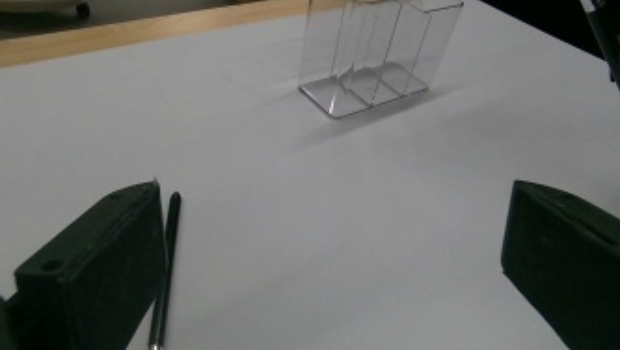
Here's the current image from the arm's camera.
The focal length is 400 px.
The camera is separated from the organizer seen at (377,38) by 12.1 inches.
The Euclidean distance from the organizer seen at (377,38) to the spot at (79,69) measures 10.2 inches.
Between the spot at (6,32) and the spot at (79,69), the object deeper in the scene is the spot at (6,32).
